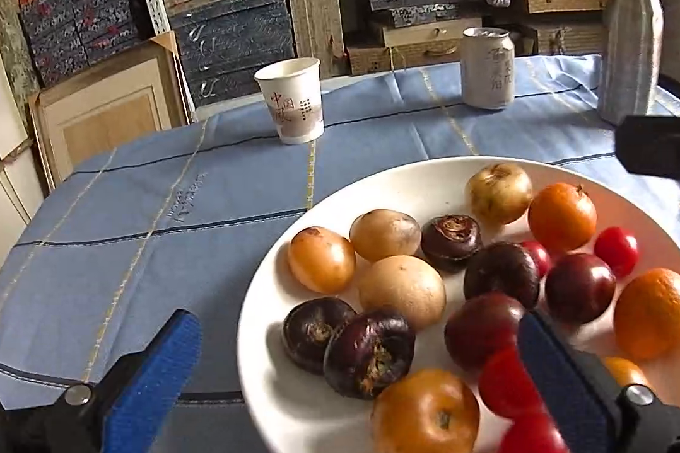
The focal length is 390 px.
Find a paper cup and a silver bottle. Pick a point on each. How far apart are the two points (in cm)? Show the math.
Paper cup: at (292, 91), depth ~ 38.6 cm
Silver bottle: at (635, 22), depth ~ 29.3 cm
Difference across the image ~ 36.3 cm
Depth difference = 38.6 - 29.3 = 9.3 cm
Straight-line distance = sqrt(difference across the image**2 + depth difference**2) = sqrt(36.3**2 + 9.3**2) = 37.5 cm
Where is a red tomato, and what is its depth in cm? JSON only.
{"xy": [533, 452], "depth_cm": 11.2}
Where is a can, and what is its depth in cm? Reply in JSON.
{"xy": [488, 51], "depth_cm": 38.4}
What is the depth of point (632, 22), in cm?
29.5
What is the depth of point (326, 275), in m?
0.21
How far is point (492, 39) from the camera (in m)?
0.38
